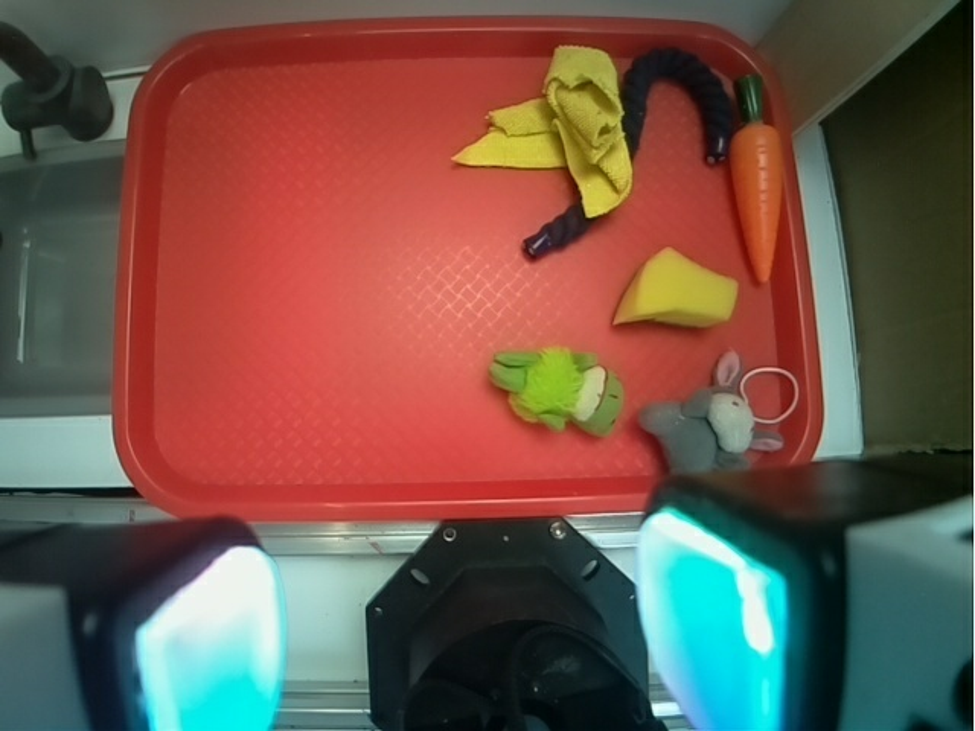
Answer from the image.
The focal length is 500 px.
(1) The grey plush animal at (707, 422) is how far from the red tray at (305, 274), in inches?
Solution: It comes to 9.7 inches.
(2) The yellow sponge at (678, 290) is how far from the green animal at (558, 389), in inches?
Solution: It comes to 3.6 inches.
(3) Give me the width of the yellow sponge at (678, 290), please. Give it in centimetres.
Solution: Somewhere near 4.2 centimetres.
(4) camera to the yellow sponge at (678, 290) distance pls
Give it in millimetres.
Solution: About 281 millimetres from the camera.
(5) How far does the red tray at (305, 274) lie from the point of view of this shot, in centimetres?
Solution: Somewhere near 30.0 centimetres.
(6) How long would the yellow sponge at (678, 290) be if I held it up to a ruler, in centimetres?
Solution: close to 6.4 centimetres
